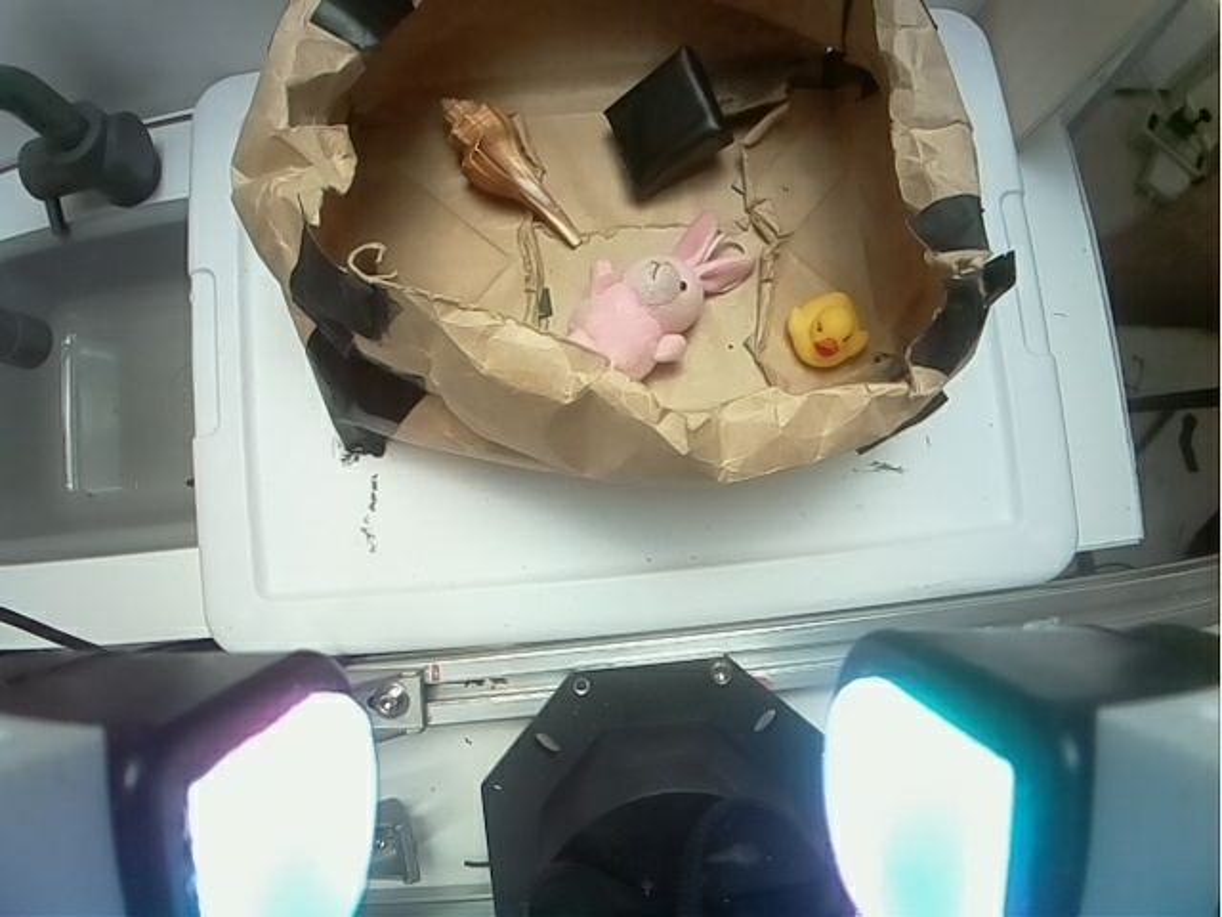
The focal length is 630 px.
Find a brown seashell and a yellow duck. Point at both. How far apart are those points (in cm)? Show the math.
Brown seashell: pixel (501, 163), depth ≈ 28.7 cm
Yellow duck: pixel (825, 333), depth ≈ 27.5 cm
Offset in the image plane ≈ 16.6 cm
Depth offset = 28.7 - 27.5 = 1.2 cm
Total distance = √(offset in the image plane² + depth offset²) = √(16.6² + 1.2²) = 16.6 cm
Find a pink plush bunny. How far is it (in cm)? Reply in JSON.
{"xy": [650, 306], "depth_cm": 27.1}
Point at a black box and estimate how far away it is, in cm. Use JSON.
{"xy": [669, 119], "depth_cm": 27.5}
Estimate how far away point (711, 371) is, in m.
0.299
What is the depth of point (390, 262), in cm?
30.5
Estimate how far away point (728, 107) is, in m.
0.290
